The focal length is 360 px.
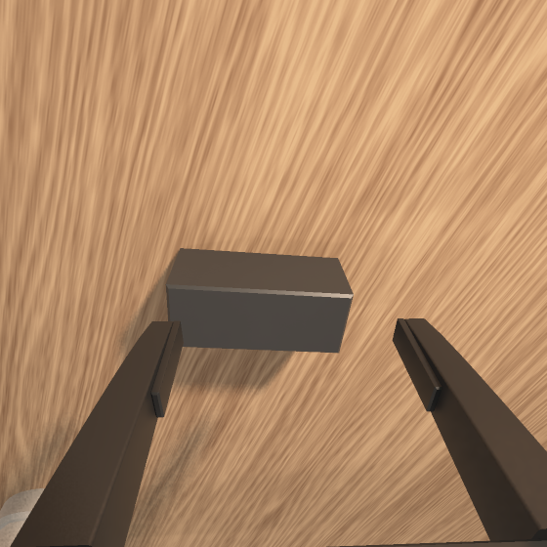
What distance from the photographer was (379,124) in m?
0.163

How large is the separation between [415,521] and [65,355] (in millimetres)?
348

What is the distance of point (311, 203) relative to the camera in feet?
0.593

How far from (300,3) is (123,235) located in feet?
0.426

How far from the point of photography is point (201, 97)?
0.154 metres

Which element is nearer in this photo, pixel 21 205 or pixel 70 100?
pixel 70 100

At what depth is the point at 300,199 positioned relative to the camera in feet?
0.589

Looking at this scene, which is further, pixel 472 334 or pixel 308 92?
pixel 472 334

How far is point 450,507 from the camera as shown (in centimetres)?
33.8

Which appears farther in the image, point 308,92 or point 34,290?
point 34,290

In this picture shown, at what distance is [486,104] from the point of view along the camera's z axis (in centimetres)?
16.1

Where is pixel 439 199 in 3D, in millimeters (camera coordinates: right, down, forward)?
(84, -37, 183)

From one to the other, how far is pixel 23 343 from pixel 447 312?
257 mm

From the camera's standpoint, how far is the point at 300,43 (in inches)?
5.75

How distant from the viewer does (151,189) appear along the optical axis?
0.173 meters

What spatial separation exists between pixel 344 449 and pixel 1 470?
0.266 m

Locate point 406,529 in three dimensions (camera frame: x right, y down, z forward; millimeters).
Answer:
(132, 253, 356)
